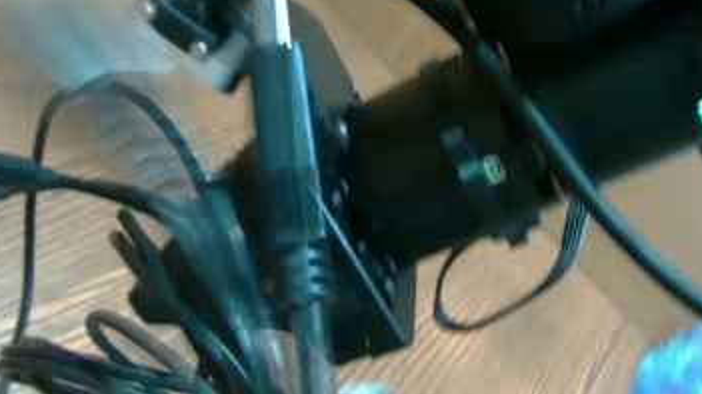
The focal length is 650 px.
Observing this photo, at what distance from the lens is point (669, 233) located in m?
0.924

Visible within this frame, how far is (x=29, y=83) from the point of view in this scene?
0.599 m

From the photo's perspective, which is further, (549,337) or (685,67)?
(549,337)

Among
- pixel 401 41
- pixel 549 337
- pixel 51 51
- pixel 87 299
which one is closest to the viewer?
pixel 87 299

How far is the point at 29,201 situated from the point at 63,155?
7.1cm

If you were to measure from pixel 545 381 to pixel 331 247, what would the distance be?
64.9 centimetres

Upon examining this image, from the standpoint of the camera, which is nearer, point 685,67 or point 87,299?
point 685,67

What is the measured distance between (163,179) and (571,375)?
0.530 m

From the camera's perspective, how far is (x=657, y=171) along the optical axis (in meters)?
0.912

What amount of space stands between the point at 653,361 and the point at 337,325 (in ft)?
3.076

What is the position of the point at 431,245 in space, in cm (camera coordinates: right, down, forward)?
(2.4, 1.5, 20.1)

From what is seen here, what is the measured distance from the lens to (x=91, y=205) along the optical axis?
1.793 ft

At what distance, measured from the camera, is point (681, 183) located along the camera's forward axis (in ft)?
2.951

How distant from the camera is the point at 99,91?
25.42 inches

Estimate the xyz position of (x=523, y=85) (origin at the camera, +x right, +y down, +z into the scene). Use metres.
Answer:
(0.046, -0.030, 0.179)

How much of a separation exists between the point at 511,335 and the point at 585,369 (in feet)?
0.394

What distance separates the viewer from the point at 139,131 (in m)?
0.643

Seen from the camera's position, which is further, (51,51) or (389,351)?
(51,51)

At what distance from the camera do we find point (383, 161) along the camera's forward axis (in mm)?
192

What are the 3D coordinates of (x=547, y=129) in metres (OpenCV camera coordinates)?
(0.052, -0.018, 0.177)

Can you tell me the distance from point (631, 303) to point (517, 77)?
2.936ft

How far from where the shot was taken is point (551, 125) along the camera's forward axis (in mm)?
179

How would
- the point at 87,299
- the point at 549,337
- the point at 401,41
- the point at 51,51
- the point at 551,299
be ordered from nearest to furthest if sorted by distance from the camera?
the point at 87,299 → the point at 51,51 → the point at 549,337 → the point at 551,299 → the point at 401,41
